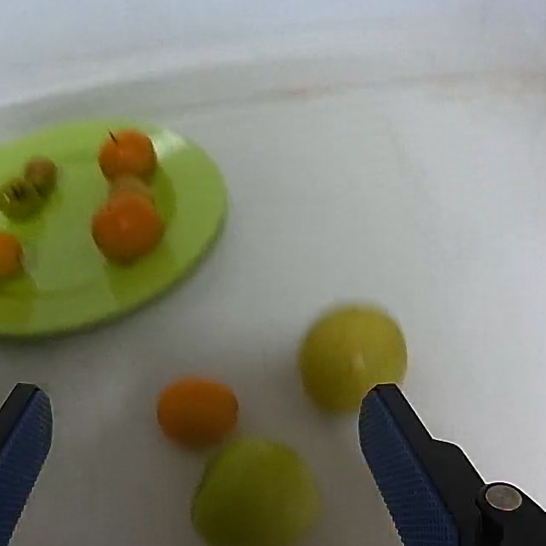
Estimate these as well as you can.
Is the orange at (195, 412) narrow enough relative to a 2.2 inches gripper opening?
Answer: yes
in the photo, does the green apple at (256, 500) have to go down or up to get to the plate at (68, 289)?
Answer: up
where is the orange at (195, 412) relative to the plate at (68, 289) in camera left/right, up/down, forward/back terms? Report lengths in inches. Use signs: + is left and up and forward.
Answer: -3.0, -1.8, -3.4
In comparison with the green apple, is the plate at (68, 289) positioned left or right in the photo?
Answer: left
